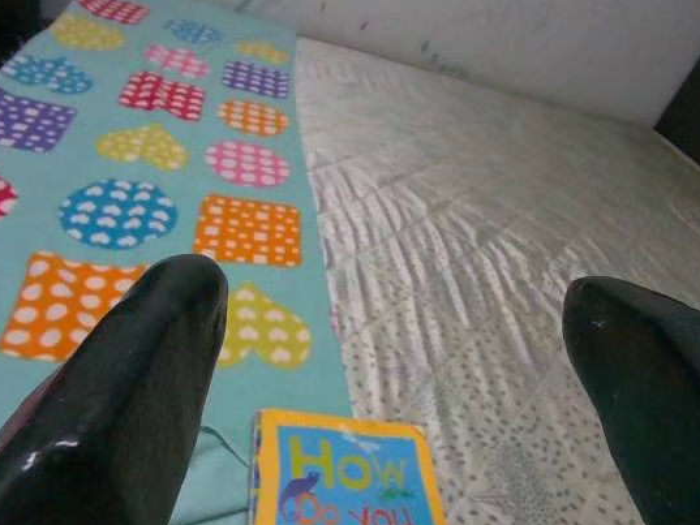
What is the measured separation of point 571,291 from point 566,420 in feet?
1.80

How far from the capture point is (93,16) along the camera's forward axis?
3.358 ft

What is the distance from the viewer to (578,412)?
597 mm

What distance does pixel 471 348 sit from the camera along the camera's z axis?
0.63 metres

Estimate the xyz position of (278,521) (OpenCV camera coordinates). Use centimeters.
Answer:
(-5.4, 19.5, 39.9)

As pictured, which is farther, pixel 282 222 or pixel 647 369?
pixel 282 222

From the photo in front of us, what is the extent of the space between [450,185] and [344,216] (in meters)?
0.27

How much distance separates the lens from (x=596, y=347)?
9.0 cm

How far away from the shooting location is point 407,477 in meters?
0.46

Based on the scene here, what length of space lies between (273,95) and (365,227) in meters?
0.41

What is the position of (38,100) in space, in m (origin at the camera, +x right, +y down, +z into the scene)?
(-0.448, -0.233, 0.771)

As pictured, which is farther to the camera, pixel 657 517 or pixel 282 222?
pixel 282 222

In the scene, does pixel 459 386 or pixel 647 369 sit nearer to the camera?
pixel 647 369

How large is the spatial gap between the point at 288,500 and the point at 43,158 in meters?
0.53

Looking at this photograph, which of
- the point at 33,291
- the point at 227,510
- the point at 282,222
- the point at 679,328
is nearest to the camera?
the point at 679,328

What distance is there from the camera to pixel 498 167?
1.08 metres

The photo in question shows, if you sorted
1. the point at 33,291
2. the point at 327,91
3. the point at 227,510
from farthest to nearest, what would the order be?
the point at 327,91 → the point at 33,291 → the point at 227,510

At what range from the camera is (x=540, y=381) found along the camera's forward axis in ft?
2.04

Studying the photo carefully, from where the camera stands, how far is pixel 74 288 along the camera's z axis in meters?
0.53

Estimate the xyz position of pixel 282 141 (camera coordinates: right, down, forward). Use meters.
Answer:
(-0.114, -0.203, 0.896)

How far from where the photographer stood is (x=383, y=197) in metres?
0.85

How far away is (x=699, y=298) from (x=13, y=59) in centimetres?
118.0

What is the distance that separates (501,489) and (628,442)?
1.515 feet
